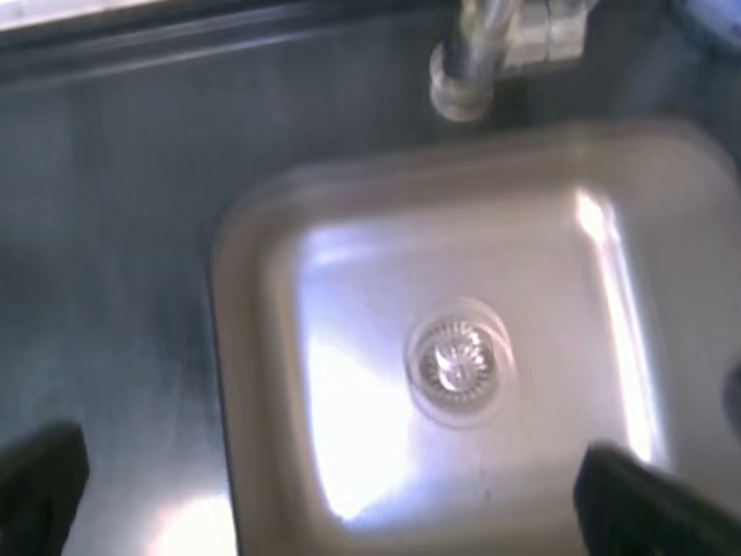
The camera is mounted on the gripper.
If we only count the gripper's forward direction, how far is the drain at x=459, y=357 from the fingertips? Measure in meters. 0.258
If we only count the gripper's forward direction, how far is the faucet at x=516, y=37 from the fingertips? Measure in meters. 0.313
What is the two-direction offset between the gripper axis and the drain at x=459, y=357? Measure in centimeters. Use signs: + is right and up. +9.7, -16.6
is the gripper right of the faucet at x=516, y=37 Nope.
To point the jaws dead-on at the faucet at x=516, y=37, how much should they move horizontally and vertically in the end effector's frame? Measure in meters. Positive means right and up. +0.120, +0.061
